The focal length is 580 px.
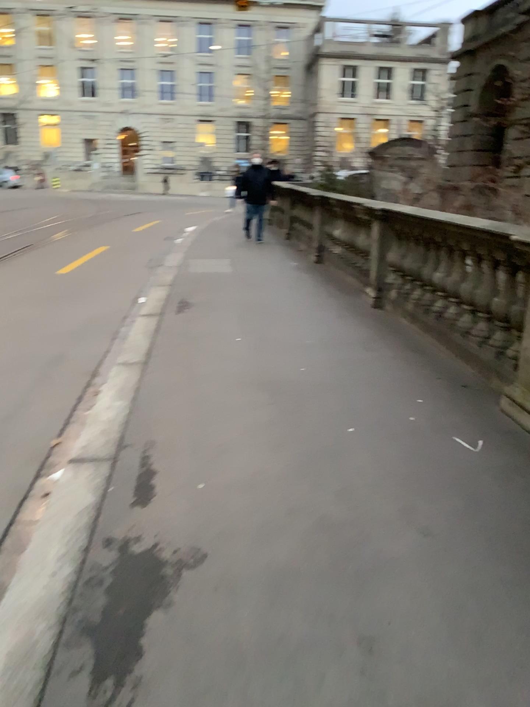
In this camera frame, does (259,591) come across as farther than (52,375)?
No

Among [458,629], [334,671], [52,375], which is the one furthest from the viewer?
[52,375]

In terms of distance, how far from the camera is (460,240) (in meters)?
4.39

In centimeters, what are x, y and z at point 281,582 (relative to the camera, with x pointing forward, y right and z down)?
(212, 6, 86)

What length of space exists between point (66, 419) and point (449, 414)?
2.38m

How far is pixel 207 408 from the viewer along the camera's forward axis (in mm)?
3637

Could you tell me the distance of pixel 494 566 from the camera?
219 cm

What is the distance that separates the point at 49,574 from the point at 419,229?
3.90 meters

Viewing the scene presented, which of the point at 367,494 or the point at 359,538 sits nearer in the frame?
the point at 359,538

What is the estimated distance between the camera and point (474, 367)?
4.16 m

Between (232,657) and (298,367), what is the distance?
2672 millimetres

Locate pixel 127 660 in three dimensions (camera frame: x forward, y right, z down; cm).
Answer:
(178, -42, 96)

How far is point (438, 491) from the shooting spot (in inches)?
106

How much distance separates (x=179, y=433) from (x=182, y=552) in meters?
1.08

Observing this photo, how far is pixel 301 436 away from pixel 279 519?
81 centimetres

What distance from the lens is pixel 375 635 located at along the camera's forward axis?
1.88 meters

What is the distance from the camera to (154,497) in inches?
105

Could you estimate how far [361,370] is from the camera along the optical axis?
424 centimetres

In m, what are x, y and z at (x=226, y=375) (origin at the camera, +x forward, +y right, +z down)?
(4.17, -0.27, 0.21)

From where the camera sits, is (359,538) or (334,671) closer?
(334,671)

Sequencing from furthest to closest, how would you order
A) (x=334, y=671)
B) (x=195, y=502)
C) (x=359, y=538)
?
(x=195, y=502)
(x=359, y=538)
(x=334, y=671)

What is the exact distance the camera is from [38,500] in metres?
2.76

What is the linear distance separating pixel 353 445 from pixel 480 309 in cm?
180
